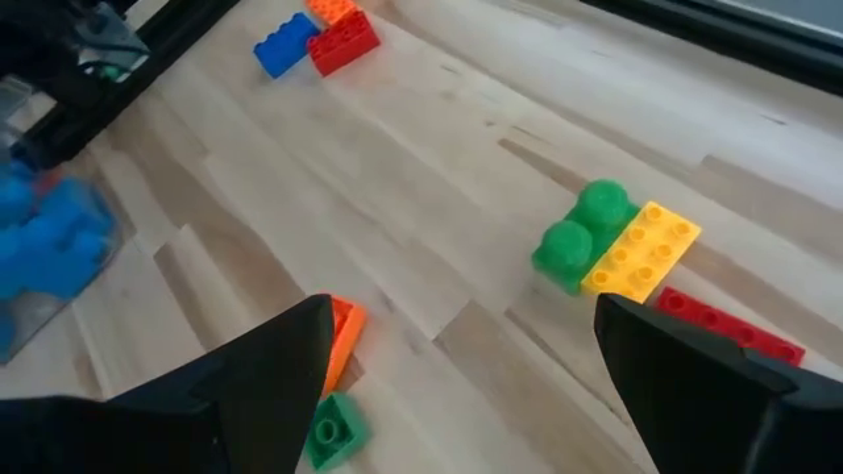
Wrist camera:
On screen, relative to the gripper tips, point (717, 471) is lower.
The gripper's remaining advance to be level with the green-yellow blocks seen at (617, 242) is 13 cm.
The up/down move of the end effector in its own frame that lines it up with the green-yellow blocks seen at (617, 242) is 3 cm down.
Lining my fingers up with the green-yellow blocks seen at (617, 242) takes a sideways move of 10 cm right.
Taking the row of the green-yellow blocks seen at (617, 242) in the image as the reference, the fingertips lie below it.
